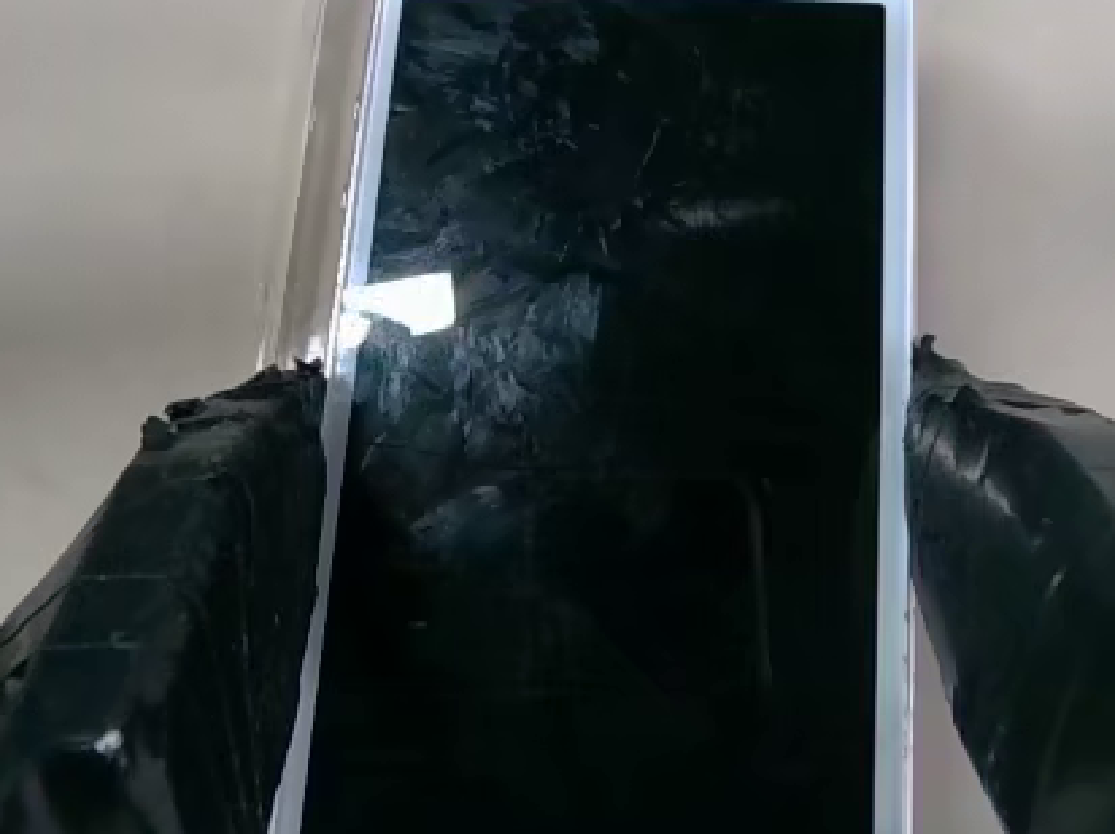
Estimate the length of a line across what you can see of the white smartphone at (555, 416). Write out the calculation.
True size ≈ 5.2 cm
Endpoints: (327, 415), (902, 418)
Apparent size = √((902 - 327)² + (418 - 415)²) = 575 px
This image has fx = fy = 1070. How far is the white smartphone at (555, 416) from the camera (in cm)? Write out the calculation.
Depth = focal length × true size / apparent size = 1070 × 5.2 / 575 = 9.7 cm
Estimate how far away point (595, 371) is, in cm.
9.8
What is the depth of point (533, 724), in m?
0.091
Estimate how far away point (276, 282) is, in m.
0.129
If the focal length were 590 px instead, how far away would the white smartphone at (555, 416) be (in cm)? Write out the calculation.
Depth = focal length × true size / apparent size = 590 × 5.2 / 575 = 5.3 cm
